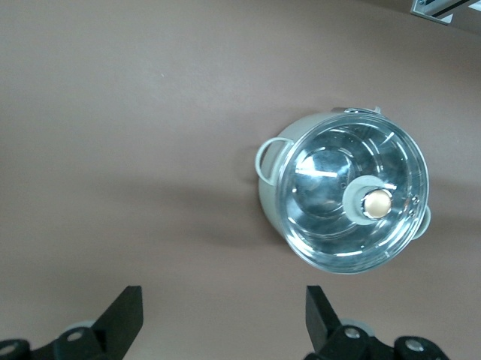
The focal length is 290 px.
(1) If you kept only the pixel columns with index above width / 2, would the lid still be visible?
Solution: yes
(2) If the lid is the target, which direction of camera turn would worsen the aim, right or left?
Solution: left
